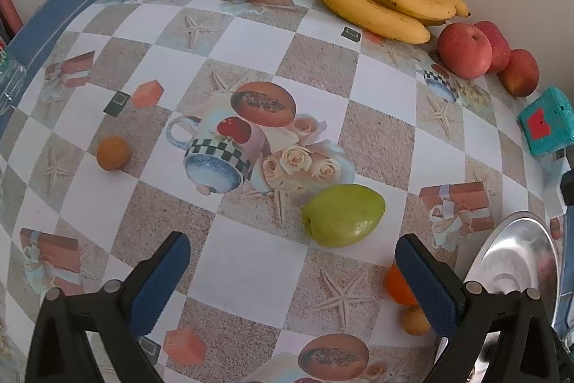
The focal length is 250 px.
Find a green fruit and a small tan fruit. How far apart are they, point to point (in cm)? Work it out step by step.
Green fruit: pixel (343, 215), depth ≈ 13.8 cm
Small tan fruit: pixel (415, 320), depth ≈ 13.0 cm
Offset in the image plane ≈ 9.7 cm
Depth offset = 13.8 - 13.0 = 0.8 cm
Straight-line distance = √(offset in the image plane² + depth offset²) = √(9.7² + 0.8²) = 9.7 cm
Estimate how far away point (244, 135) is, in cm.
18.4
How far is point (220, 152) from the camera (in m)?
0.176
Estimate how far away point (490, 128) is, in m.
0.226
